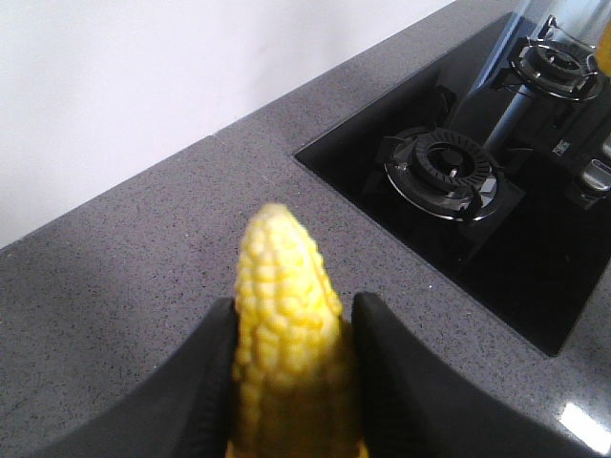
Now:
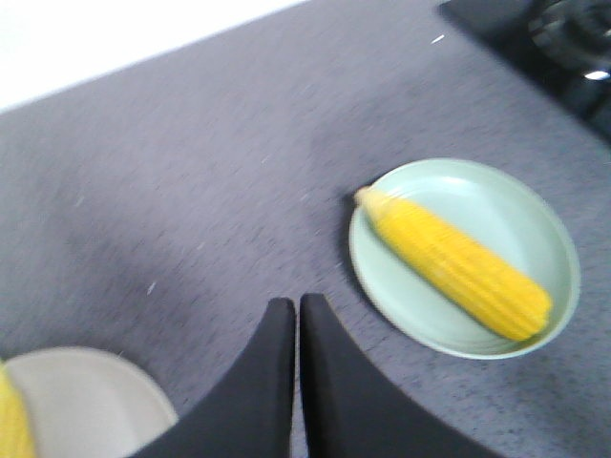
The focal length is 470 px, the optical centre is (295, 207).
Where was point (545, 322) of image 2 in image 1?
out of view
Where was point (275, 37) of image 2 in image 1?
[138, 204]
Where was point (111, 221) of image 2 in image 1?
out of view
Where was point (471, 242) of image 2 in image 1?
out of view
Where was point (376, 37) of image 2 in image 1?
[244, 192]
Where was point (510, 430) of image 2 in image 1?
out of view
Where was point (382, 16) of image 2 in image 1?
[248, 166]
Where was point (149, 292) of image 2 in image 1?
out of view
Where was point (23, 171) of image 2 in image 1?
out of view
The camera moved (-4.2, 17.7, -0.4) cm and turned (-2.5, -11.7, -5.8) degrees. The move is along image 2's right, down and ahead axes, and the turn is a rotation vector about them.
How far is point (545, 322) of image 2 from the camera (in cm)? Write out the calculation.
Same point in image 1: out of view, so can't triangulate
Estimated depth ≈ 36.5 cm
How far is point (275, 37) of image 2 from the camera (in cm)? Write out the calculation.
Same point in image 1: (138, 204)
Lens distortion: small
Without the rotation = (138, 204) rotated by (2.5, 11.7, 5.8) degrees = (241, 174)
Shift in y = 174 − 37 = 137 px
Pixels from centre = 174 − 207 = -33 px
Depth = (focal length × move down − pixels from centre × move ahead) / shift = (470 × 17.7 − (-33) × (-0.4)) / 137 = (8319 − 13.2) / 137 = 8305.8 / 137 = 60.6 cm
